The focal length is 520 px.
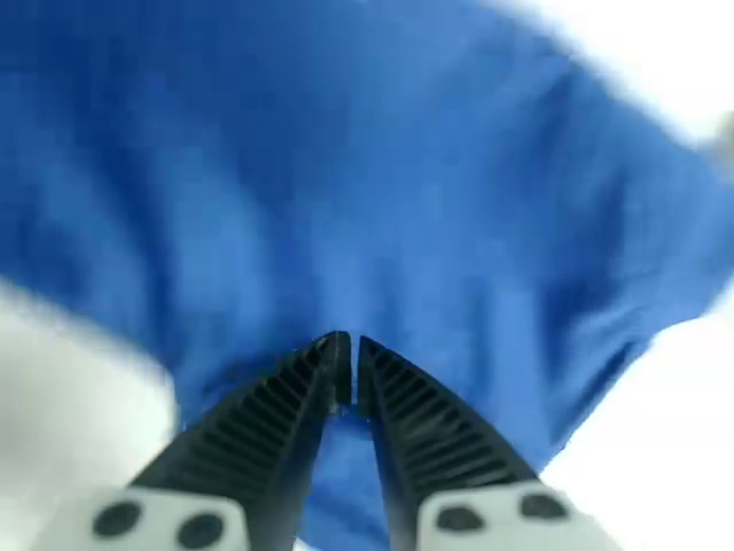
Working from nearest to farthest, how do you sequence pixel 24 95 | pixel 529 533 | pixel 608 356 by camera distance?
pixel 529 533 → pixel 24 95 → pixel 608 356

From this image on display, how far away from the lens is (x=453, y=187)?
176 mm

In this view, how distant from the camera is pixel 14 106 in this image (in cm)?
15.5

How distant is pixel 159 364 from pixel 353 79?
11.4 cm

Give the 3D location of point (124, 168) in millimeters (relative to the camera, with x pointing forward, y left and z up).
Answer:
(162, 79, 34)

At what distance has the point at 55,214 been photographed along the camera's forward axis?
0.532 feet

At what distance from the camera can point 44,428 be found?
0.571 feet

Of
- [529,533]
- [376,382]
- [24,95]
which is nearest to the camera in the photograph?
[529,533]

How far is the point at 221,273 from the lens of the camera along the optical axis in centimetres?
17.0

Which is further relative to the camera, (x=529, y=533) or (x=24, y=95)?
(x=24, y=95)

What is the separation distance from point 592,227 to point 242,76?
0.128 meters

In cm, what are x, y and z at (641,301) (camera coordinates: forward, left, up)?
(18.5, -9.4, -0.9)

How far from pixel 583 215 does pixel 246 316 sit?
12.2 centimetres

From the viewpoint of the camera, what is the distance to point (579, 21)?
0.556 feet

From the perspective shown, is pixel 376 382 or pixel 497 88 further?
pixel 497 88

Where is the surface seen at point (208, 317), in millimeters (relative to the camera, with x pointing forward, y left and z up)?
(173, 57, -14)

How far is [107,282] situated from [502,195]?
5.29 inches

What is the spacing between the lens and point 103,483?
7.07 inches

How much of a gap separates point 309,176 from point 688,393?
16.5 centimetres

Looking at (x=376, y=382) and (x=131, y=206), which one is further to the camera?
(x=131, y=206)

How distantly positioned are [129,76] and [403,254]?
10.2cm

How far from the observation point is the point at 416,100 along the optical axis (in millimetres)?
170

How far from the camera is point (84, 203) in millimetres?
162
